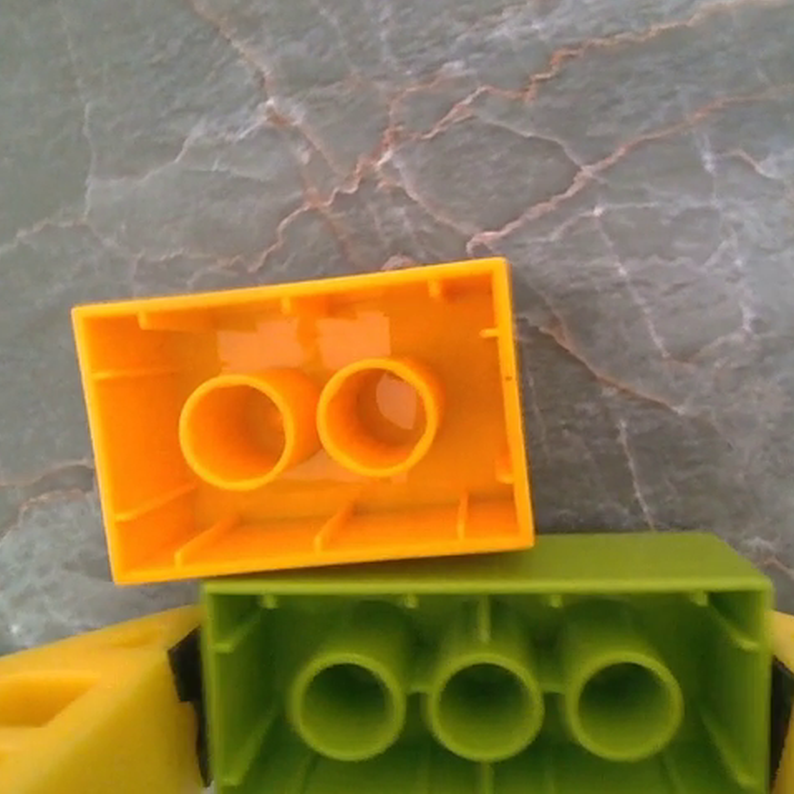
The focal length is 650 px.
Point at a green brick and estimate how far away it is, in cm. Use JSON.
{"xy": [580, 662], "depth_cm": 6.9}
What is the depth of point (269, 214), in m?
0.092
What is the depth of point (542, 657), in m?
0.075
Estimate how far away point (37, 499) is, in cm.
9.7
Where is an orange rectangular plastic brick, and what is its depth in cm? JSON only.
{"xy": [324, 421], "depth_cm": 7.2}
